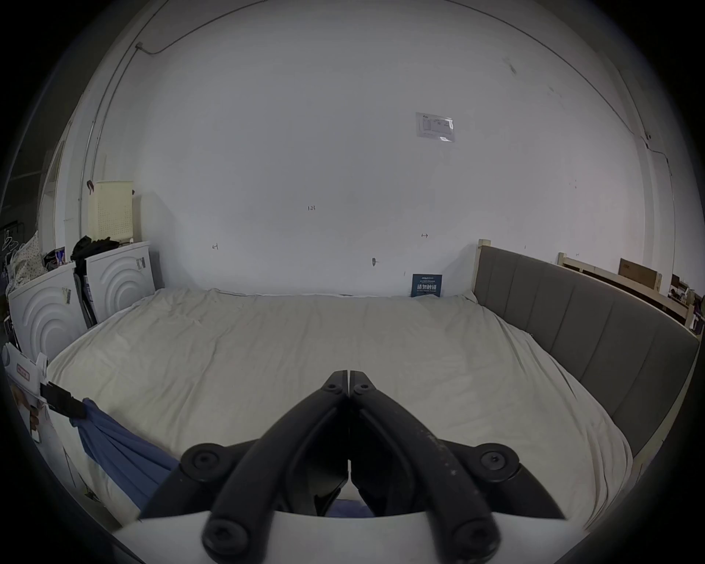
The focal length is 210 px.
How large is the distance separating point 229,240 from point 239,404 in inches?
40.52

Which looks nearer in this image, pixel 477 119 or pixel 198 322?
pixel 198 322

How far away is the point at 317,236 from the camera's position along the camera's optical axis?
109.3 centimetres

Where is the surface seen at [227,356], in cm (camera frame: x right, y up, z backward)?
(-37.6, -22.3, -52.9)

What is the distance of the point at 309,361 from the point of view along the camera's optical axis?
555 mm

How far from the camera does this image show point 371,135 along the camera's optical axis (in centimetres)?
93.2

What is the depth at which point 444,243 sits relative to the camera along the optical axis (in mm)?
1087

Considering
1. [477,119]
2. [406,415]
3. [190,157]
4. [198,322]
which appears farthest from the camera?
[190,157]

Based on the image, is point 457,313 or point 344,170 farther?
point 344,170

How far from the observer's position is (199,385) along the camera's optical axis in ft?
1.294

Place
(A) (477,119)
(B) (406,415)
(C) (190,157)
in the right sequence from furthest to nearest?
(C) (190,157) > (A) (477,119) > (B) (406,415)

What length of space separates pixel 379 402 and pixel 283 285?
117.0cm

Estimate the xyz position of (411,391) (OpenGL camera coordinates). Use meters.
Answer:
(0.140, -0.260, -0.443)

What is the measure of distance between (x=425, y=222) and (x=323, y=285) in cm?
66.4

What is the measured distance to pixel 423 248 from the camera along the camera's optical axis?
109.7cm

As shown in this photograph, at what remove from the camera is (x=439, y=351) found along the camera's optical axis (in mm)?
586

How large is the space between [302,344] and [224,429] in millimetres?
364

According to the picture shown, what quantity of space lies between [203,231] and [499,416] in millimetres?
1625

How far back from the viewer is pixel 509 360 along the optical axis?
48.7 centimetres

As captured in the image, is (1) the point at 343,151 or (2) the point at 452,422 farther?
(1) the point at 343,151

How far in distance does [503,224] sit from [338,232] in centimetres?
100.7

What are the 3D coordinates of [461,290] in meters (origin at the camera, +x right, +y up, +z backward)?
(0.657, -0.051, -1.155)

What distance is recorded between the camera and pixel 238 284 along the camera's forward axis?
1.176 metres
